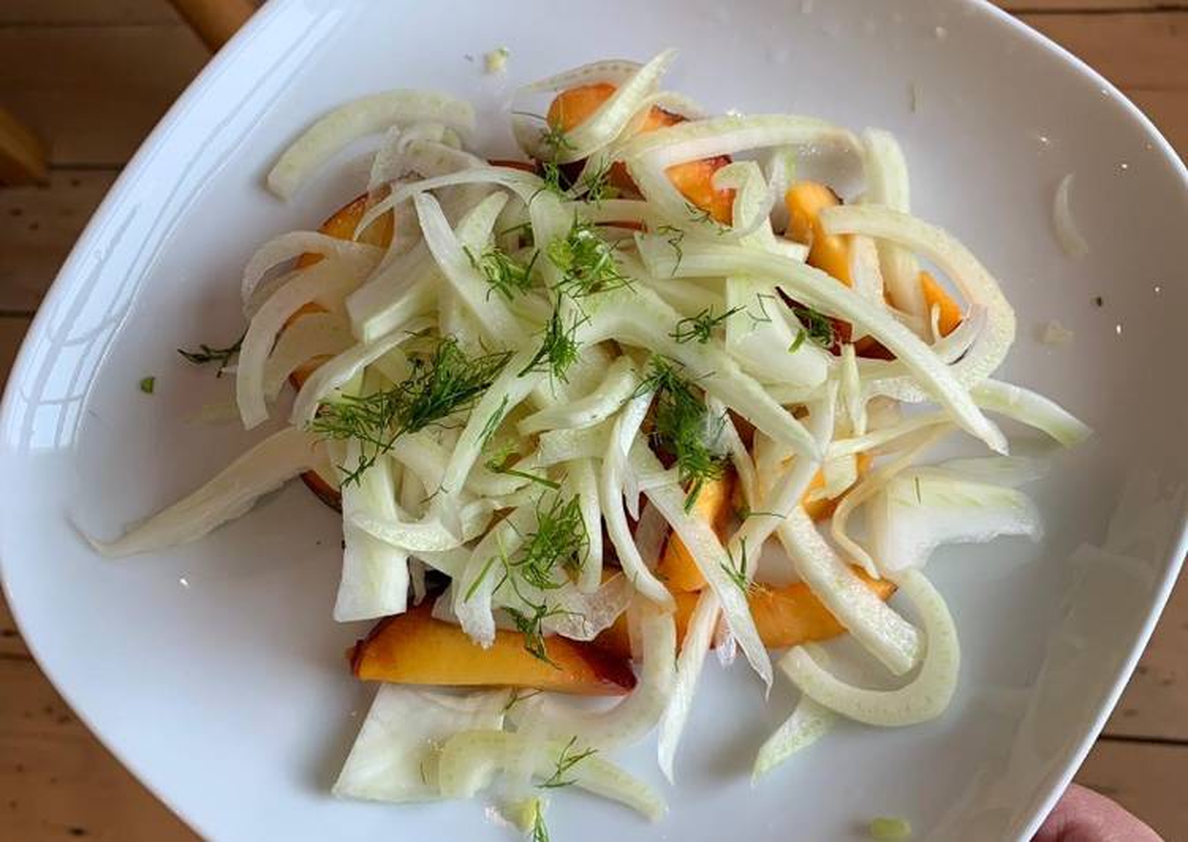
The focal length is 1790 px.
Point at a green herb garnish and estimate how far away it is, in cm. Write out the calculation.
Position in the image: (408, 402)
Edge pixels: (323, 437), (508, 352)
Span in pixels = sqrt((508 - 323)^2 + (437 - 352)^2) = 204 px
Actual span: about 4.1 cm
Distance from the camera = focal length * actual span / span in pixels = 1790 * 4.1 / 204 = 36.0 cm
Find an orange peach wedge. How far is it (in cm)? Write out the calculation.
Position in the image: (769, 614)
Edge pixels: (595, 640), (892, 592)
Span in pixels = sqrt((892 - 595)^2 + (640 - 592)^2) = 301 px
Actual span: about 6.3 cm
Distance from the camera = focal length * actual span / span in pixels = 1790 * 6.3 / 301 = 37.5 cm
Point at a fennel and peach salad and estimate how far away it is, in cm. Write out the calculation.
Position in the image: (616, 431)
Edge pixels: (94, 542), (1082, 431)
Span in pixels = sqrt((1082 - 94)^2 + (542 - 431)^2) = 994 px
Actual span: about 20.5 cm
Distance from the camera = focal length * actual span / span in pixels = 1790 * 20.5 / 994 = 36.9 cm
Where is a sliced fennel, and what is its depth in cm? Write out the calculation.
Position in the image: (497, 746)
Edge pixels: (442, 754), (663, 801)
Span in pixels = sqrt((663 - 442)^2 + (801 - 754)^2) = 226 px
Actual span: about 4.7 cm
Distance from the camera = focal length * actual span / span in pixels = 1790 * 4.7 / 226 = 37.2 cm
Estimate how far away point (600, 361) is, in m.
0.362
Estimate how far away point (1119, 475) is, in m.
0.381
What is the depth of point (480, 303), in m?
0.356
